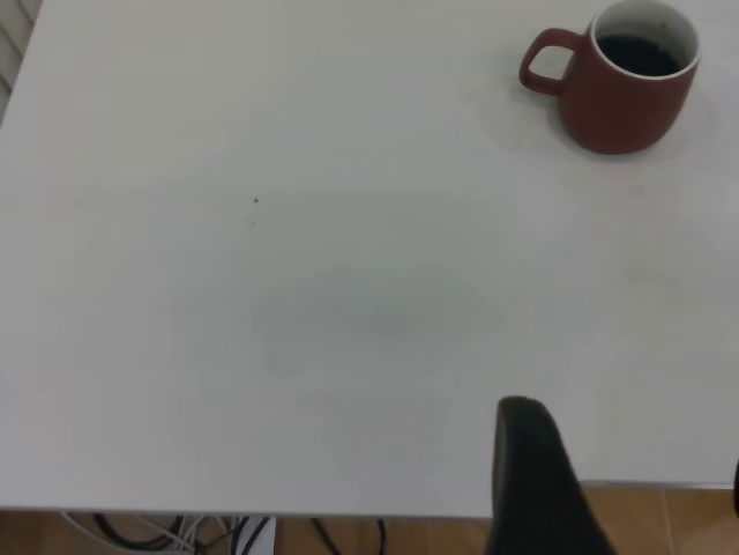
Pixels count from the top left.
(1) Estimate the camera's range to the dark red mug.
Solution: roughly 510 mm
